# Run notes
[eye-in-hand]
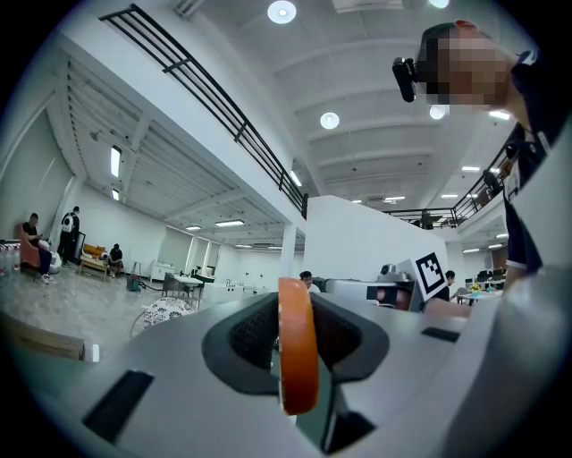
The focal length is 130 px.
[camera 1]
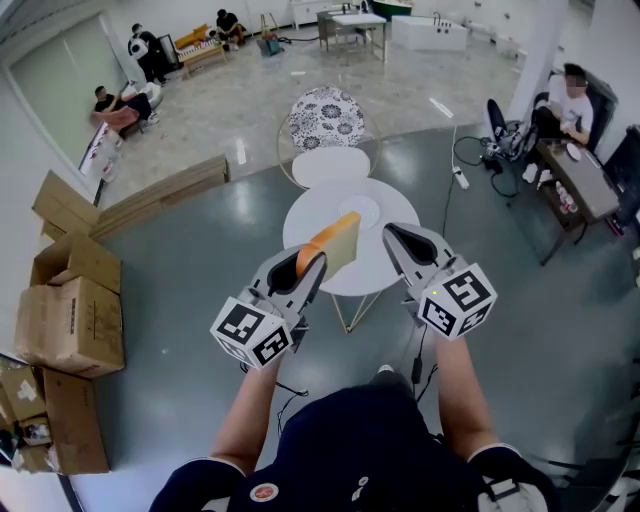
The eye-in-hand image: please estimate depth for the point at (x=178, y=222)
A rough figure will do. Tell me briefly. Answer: Depth: 5.0m.
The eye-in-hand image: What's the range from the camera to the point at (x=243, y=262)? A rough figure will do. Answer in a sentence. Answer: It's about 6.3m away.
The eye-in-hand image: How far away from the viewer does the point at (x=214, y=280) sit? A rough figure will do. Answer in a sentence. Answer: It's roughly 5.4m from the lens.
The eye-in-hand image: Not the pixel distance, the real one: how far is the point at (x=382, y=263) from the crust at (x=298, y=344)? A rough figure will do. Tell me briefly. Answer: Roughly 3.8m in a straight line.
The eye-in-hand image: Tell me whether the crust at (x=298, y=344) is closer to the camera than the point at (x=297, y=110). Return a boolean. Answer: True
